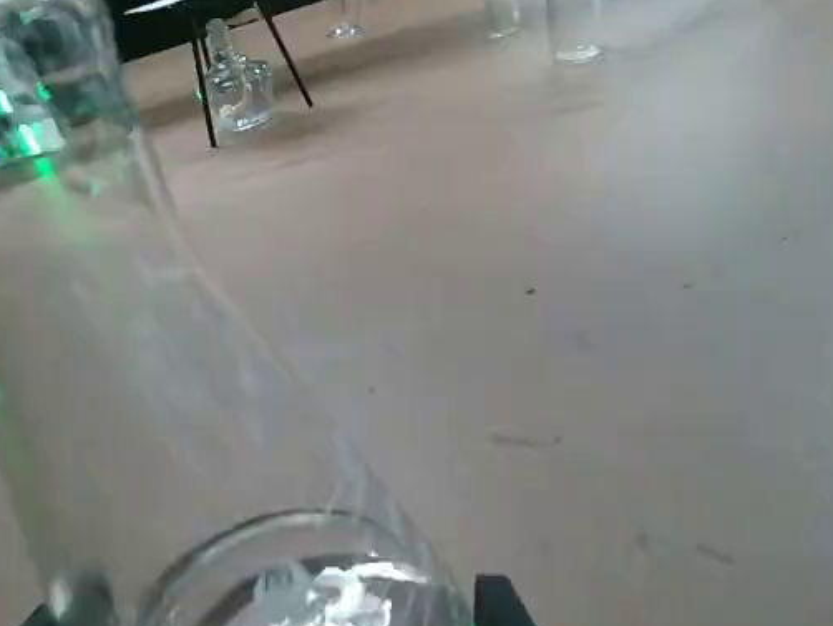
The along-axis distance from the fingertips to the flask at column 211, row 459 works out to 77 mm.
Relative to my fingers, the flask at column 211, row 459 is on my left.
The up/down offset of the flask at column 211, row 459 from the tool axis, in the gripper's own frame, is 10 mm up.
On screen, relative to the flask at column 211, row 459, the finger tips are lower.
